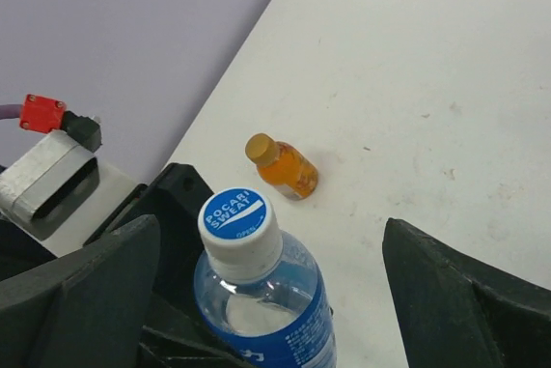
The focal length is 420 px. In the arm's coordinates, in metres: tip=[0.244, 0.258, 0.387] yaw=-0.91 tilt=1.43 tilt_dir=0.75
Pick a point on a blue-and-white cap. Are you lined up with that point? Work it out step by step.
Blue-and-white cap: pixel (240, 232)
Where the gripper would land if lowered straight down: (274, 225)
Offset right in the picture ≈ -0.013 m
Offset up in the picture ≈ -0.002 m
Picture right, in the arm's axes = (cos(yaw), sin(yaw)) = (cos(-0.91), sin(-0.91)) = (0.614, -0.790)
Picture up, in the arm's axes = (-sin(yaw), cos(yaw)) = (0.790, 0.614)
Move = offset right × picture right + offset up × picture up = -0.013 × (0.614, -0.790) + (-0.002) × (0.790, 0.614) = (-0.010, 0.009) m
Target = tip + move = (0.244, 0.258) + (-0.010, 0.009) = (0.234, 0.267) m
Length of the move = √((-0.010)² + 0.009²) = 0.013 m
Lined up (within 0.02 m)? 0.013 < 0.02, so yes
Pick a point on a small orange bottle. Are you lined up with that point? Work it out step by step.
Small orange bottle: pixel (289, 172)
Where the gripper would land if lowered straight down: (274, 225)
Offset right in the picture ≈ -0.174 m (measured in the arm's xy plane; from this camera angle, the point appears right of the landing spot)
Offset up in the picture ≈ 0.233 m
Picture right, in the arm's axes = (cos(yaw), sin(yaw)) = (cos(-0.91), sin(-0.91)) = (0.614, -0.790)
Picture up, in the arm's axes = (-sin(yaw), cos(yaw)) = (0.790, 0.614)
Move = offset right × picture right + offset up × picture up = -0.174 × (0.614, -0.790) + 0.233 × (0.790, 0.614) = (0.077, 0.281) m
Target = tip + move = (0.244, 0.258) + (0.077, 0.281) = (0.321, 0.539) m
Length of the move = √(0.077² + 0.281²) = 0.291 m
Lined up (within 0.02 m)? 0.291 ≥ 0.02, so no
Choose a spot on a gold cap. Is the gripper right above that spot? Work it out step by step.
Gold cap: pixel (260, 148)
Where the gripper would land if lowered straight down: (274, 225)
Offset right in the picture ≈ -0.189 m
Offset up in the picture ≈ 0.249 m
Picture right, in the arm's axes = (cos(yaw), sin(yaw)) = (cos(-0.91), sin(-0.91)) = (0.614, -0.790)
Picture up, in the arm's axes = (-sin(yaw), cos(yaw)) = (0.790, 0.614)
Move = offset right × picture right + offset up × picture up = -0.189 × (0.614, -0.790) + 0.249 × (0.790, 0.614) = (0.081, 0.302) m
Target = tip + move = (0.244, 0.258) + (0.081, 0.302) = (0.325, 0.560) m
Length of the move = √(0.081² + 0.302²) = 0.313 m
Lined up (within 0.02 m)? 0.313 ≥ 0.02, so no
